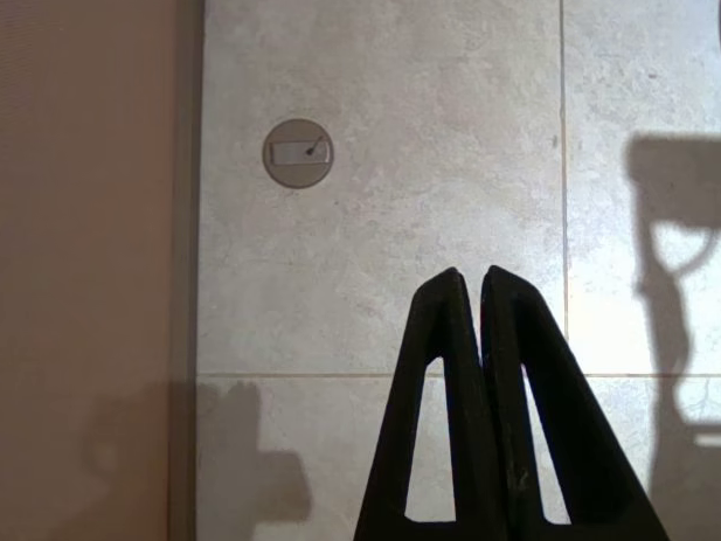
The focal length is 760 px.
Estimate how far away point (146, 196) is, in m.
0.52
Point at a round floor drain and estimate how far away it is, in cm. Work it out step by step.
Pixel: (298, 143)
Edges: (263, 154), (332, 154)
Size in the image = 332 - 263 = 69 px
True size ≈ 5.7 cm
Depth = focal length × true size / size in the image = 760 × 5.7 / 69 = 62.8 cm
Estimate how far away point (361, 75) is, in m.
0.64
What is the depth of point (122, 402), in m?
0.49
